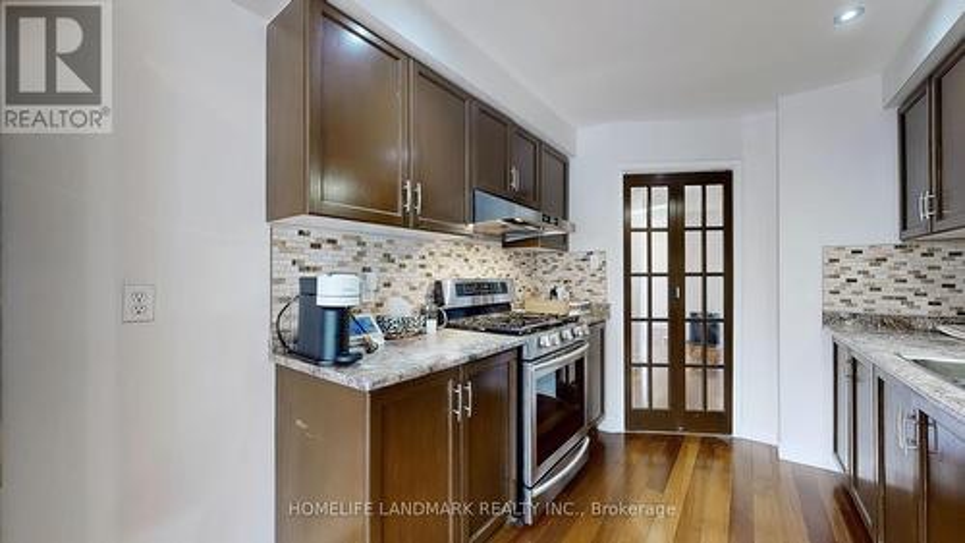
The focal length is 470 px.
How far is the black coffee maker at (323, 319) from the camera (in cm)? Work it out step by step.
Endpoints: (327, 273), (327, 365)
Physical size ≈ 31.3 cm
Size in the image = 365 - 273 = 92 px
Depth = focal length · physical size / size in the image = 470 · 31.3 / 92 = 159.9 cm
